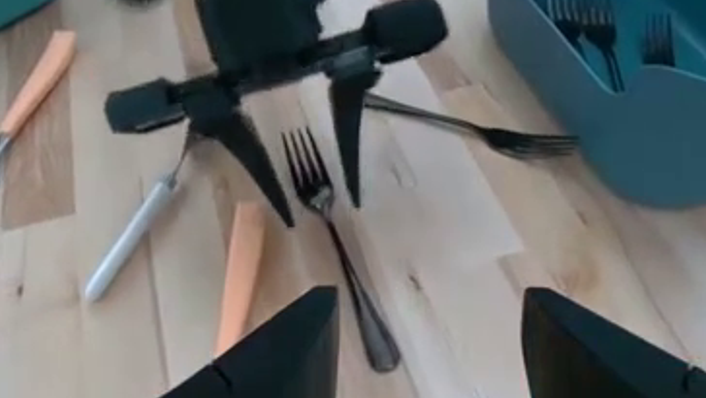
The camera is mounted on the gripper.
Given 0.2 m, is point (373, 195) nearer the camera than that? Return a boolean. False
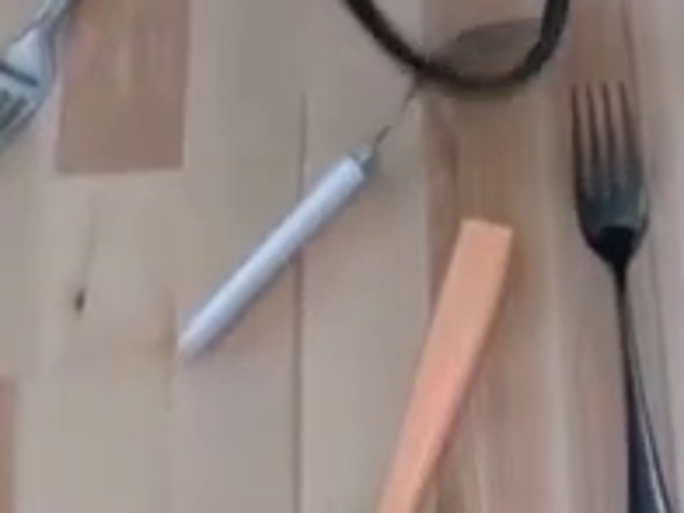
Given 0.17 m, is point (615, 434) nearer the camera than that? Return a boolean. False
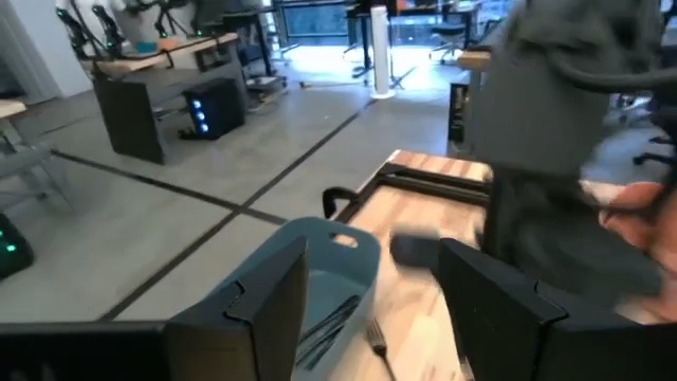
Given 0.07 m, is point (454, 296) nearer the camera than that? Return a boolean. False
